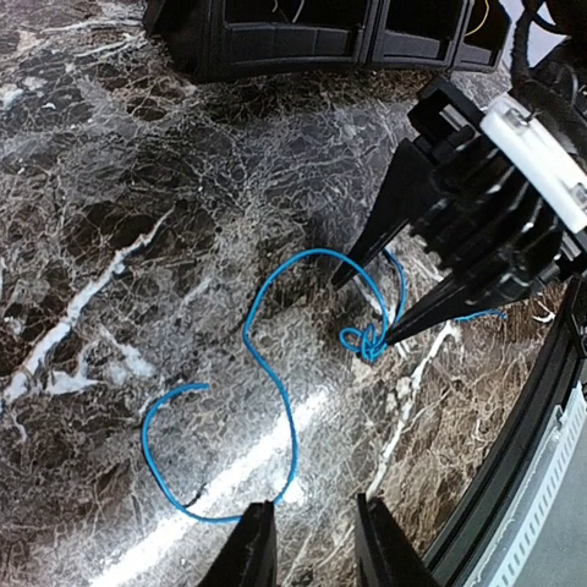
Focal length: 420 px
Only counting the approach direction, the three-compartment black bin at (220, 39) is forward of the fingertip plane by 0.13 m.
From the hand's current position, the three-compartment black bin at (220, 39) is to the left.
